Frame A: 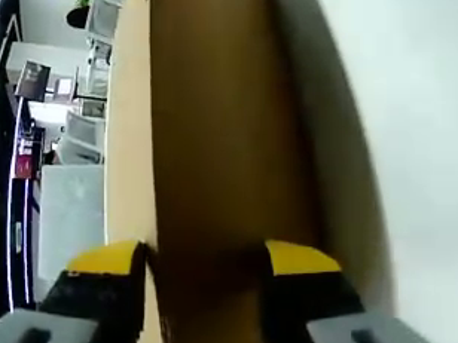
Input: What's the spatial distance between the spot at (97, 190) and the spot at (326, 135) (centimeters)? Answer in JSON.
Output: {"answer_cm": 109.4}
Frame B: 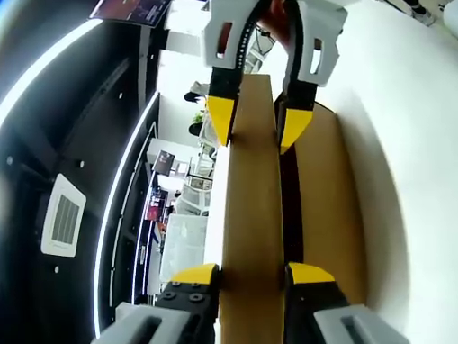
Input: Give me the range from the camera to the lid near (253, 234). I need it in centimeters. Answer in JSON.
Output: {"answer_cm": 11.8}
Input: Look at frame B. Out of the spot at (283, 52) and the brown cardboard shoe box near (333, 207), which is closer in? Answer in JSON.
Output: {"answer": "brown cardboard shoe box near (333, 207)"}
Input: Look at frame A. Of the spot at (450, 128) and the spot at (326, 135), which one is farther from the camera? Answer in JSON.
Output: {"answer": "spot at (326, 135)"}
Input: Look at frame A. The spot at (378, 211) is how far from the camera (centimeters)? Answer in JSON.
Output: {"answer_cm": 13.9}
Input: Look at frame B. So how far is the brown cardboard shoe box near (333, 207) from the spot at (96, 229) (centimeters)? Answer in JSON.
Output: {"answer_cm": 462.0}
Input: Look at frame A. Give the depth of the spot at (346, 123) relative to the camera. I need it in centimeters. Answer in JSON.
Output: {"answer_cm": 15.6}
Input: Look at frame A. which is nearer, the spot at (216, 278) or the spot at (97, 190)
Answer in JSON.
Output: {"answer": "spot at (216, 278)"}
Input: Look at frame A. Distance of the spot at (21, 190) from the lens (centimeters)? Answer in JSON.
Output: {"answer_cm": 526.9}
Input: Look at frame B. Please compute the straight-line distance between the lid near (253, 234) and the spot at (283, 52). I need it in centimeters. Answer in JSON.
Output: {"answer_cm": 63.1}
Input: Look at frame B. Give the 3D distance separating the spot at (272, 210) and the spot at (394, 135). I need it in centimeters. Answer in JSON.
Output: {"answer_cm": 16.1}
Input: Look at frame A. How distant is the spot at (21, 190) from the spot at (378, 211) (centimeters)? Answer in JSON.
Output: {"answer_cm": 661.3}
